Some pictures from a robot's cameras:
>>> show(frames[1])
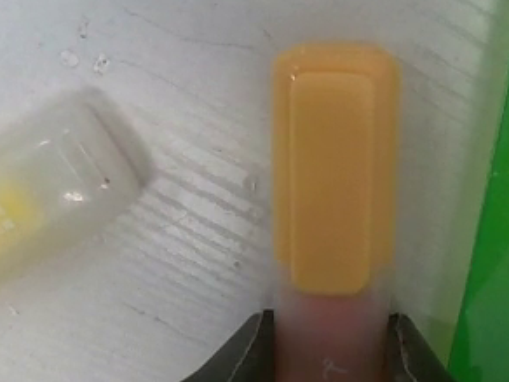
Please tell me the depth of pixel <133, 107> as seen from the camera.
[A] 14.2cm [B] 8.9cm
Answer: [A]
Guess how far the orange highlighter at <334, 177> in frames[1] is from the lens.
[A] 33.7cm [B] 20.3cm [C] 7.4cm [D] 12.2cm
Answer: [D]
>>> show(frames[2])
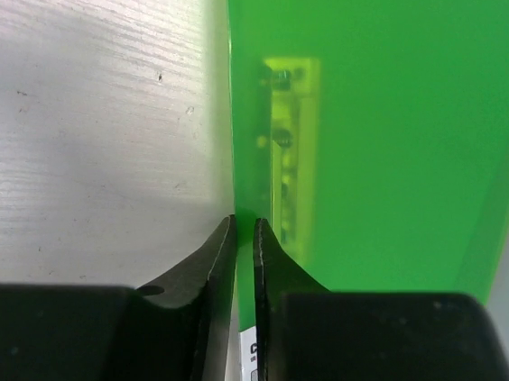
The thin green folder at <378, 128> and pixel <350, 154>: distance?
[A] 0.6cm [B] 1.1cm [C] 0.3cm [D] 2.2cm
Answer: [D]
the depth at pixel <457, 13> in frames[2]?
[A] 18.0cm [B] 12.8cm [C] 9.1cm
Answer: [A]
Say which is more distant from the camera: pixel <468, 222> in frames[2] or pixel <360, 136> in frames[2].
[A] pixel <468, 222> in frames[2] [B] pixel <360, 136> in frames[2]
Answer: [A]
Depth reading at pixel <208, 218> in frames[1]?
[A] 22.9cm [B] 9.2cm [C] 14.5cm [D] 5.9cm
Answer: [C]
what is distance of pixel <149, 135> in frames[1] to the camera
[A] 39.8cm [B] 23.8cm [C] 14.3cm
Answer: [C]
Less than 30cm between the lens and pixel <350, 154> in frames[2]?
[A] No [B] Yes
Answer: [B]
